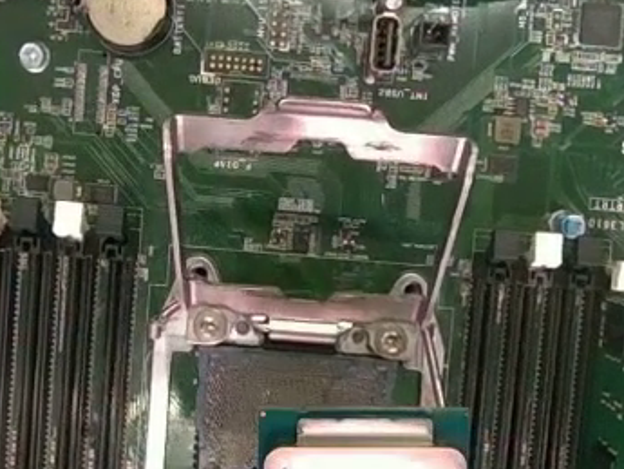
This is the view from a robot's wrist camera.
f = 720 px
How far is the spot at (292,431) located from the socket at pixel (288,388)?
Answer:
4.2 centimeters
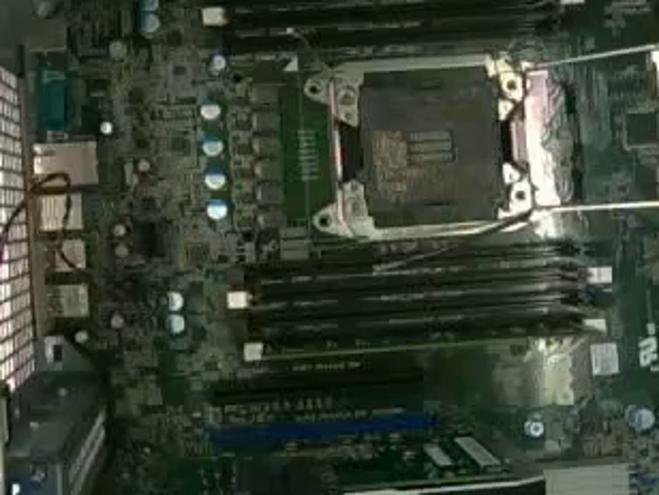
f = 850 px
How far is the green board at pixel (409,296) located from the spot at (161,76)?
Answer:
14.0 centimeters
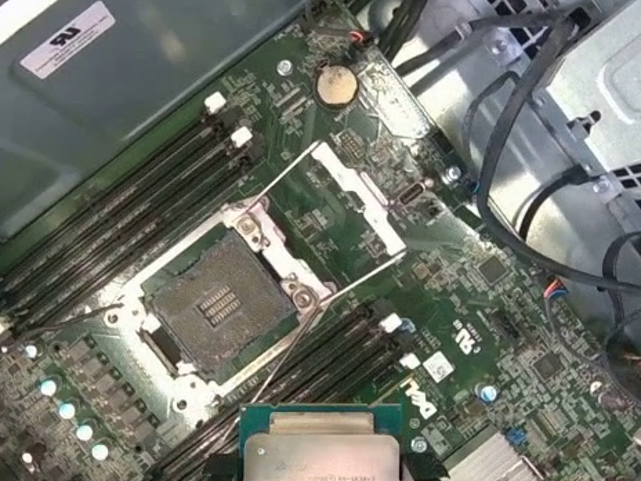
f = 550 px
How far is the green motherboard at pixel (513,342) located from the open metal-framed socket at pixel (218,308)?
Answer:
15.5 centimeters
